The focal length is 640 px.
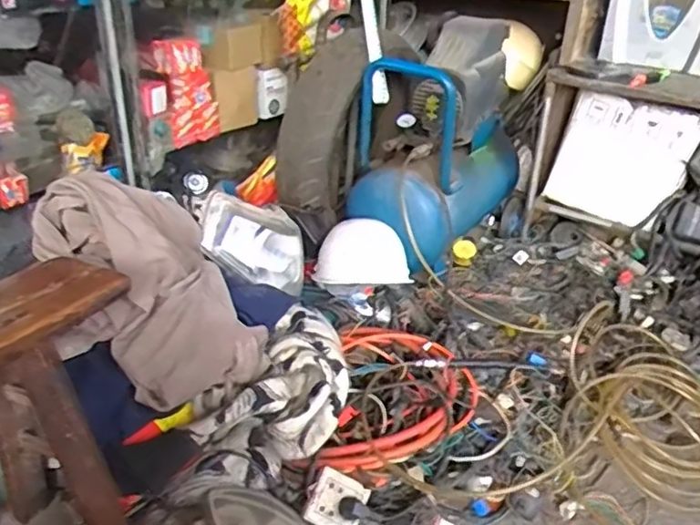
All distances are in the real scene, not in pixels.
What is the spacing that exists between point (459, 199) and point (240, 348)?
29.85 inches

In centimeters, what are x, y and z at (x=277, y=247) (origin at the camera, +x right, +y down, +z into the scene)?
(-15.2, -3.2, 133.8)

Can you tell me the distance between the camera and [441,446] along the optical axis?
106.3cm

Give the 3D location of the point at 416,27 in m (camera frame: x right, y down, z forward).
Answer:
(0.215, -0.765, 2.071)

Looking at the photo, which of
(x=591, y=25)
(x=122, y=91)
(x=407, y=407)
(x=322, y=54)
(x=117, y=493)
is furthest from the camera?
(x=591, y=25)

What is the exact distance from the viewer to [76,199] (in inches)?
43.89

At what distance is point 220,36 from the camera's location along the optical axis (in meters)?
1.48

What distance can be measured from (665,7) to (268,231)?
123.3cm

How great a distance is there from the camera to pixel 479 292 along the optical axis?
155.7 centimetres

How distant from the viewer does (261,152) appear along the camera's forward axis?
1.89 m

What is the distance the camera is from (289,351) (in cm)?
107.6

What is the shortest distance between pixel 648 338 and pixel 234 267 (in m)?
0.93

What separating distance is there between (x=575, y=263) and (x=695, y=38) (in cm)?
65.2

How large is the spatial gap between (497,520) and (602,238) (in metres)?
0.98

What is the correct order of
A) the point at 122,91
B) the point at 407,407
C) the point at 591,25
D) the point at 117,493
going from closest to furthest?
the point at 117,493
the point at 407,407
the point at 122,91
the point at 591,25

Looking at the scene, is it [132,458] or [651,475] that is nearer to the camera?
[132,458]

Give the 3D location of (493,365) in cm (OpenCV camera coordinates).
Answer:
(28.7, 20.7, 127.1)

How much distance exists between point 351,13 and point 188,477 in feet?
3.93

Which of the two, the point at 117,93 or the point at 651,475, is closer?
the point at 651,475

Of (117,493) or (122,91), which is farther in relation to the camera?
(122,91)

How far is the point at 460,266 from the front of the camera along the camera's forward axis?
1.64m

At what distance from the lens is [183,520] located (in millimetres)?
981

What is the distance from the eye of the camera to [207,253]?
1.22 metres
